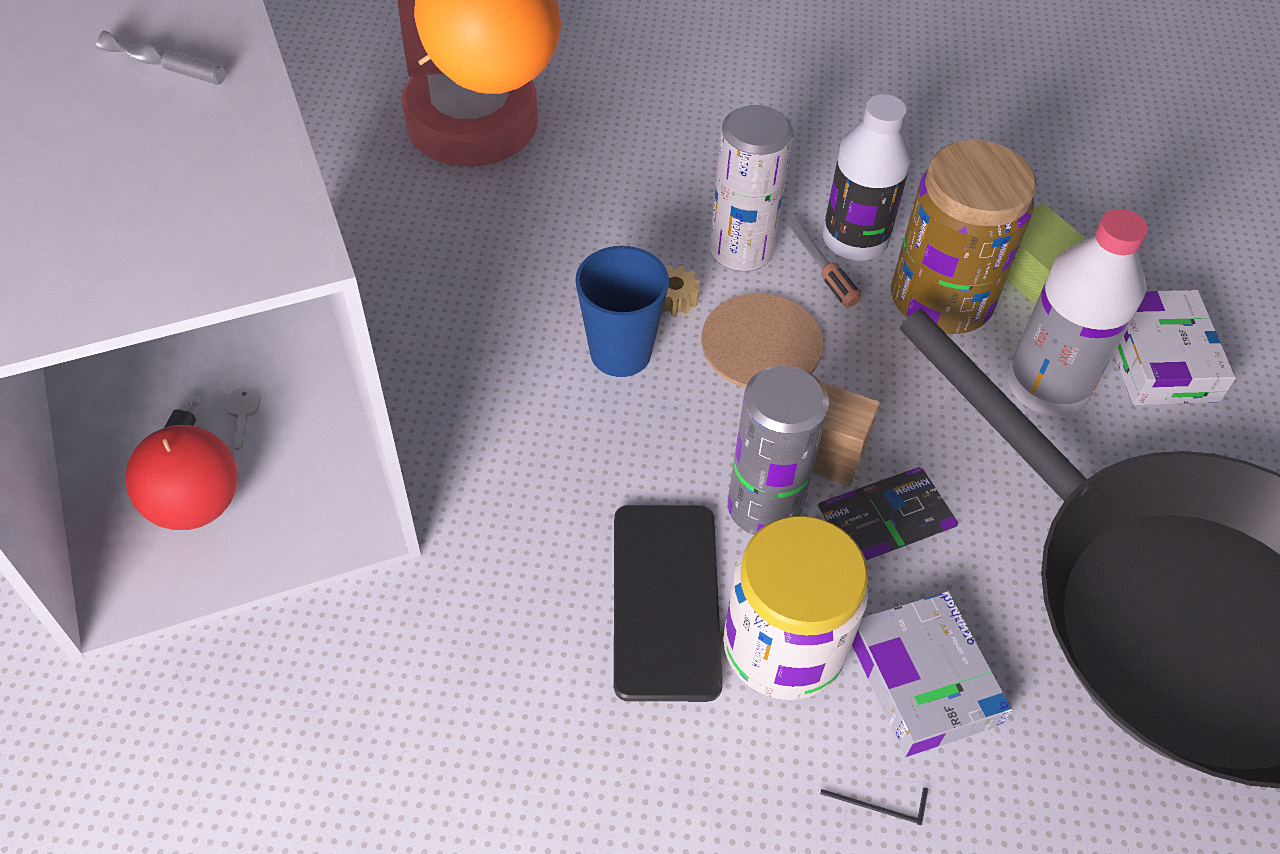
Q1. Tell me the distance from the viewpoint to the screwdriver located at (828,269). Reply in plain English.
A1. Looking through the camera, the screwdriver located at (828,269) is about 39.4 in away.

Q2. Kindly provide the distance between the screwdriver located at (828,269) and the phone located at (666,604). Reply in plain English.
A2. The distance from the screwdriver located at (828,269) to the phone located at (666,604) is 12.9 in.

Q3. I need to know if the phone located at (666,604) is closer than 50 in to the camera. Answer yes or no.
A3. Yes

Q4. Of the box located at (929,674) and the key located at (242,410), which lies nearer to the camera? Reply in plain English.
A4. Comparing the box located at (929,674) with the key located at (242,410), the nearer to the camera is the box.

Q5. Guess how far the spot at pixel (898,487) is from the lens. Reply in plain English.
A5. Seen from the camera, the spot at pixel (898,487) lies at a depth of 35.4 in.

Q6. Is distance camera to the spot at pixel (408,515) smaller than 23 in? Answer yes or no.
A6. No

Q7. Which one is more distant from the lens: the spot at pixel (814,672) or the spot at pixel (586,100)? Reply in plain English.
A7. Out of the spot at pixel (814,672) and the spot at pixel (586,100), the one further from the camera is the spot at pixel (586,100).

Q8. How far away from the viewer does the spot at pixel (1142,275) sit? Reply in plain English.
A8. Measured from the camera, the spot at pixel (1142,275) is 33.5 in away.

